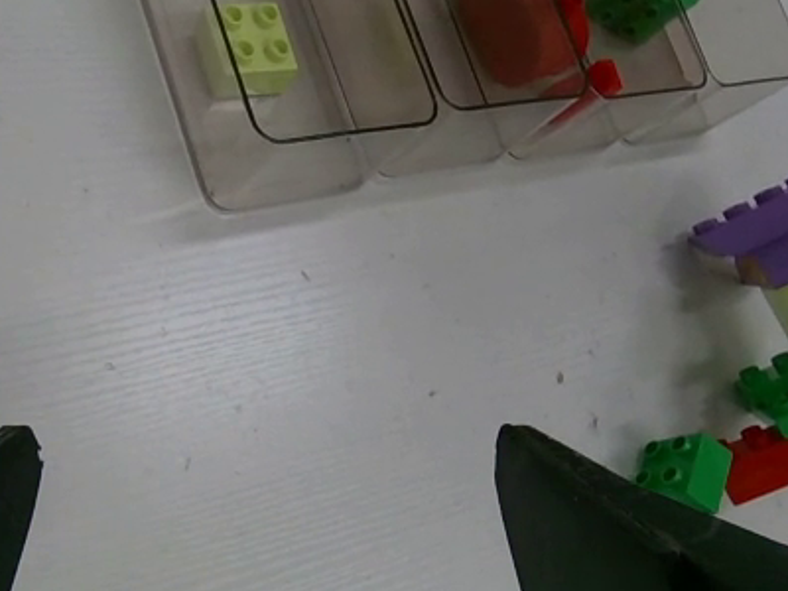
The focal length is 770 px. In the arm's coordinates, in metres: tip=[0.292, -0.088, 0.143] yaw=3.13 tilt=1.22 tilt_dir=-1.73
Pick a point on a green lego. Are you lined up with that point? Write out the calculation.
Green lego: at (633, 0)
Spot straight below the gripper: (137, 512)
Offset right in the image ~ 0.243 m
Offset up in the image ~ 0.271 m
Image right, in the arm's axes = (cos(yaw), sin(yaw)) = (cos(3.13), sin(3.13)) = (-1.000, 0.012)
Image up, in the arm's axes = (-sin(yaw), cos(yaw)) = (-0.012, -1.000)
Move = offset right * image right + offset up * image up = 0.243 * (-1.000, 0.012) + 0.271 * (-0.012, -1.000) = (-0.246, -0.268) m
Target = tip + move = (0.292, -0.088) + (-0.246, -0.268) = (0.046, -0.356) m
Length of the move = sqrt((-0.246)**2 + (-0.268)**2) = 0.364 m
Lined up (within 0.02 m)? 0.364 >= 0.02, so no
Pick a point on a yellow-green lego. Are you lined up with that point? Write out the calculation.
Yellow-green lego: at (253, 22)
Spot straight below the gripper: (137, 512)
Offset right in the image ~ 0.033 m
Offset up in the image ~ 0.196 m
Image right, in the arm's axes = (cos(yaw), sin(yaw)) = (cos(3.13), sin(3.13)) = (-1.000, 0.012)
Image up, in the arm's axes = (-sin(yaw), cos(yaw)) = (-0.012, -1.000)
Move = offset right * image right + offset up * image up = 0.033 * (-1.000, 0.012) + 0.196 * (-0.012, -1.000) = (-0.035, -0.196) m
Target = tip + move = (0.292, -0.088) + (-0.035, -0.196) = (0.257, -0.284) m
Length of the move = sqrt((-0.035)**2 + (-0.196)**2) = 0.199 m
Lined up (within 0.02 m)? 0.199 >= 0.02, so no
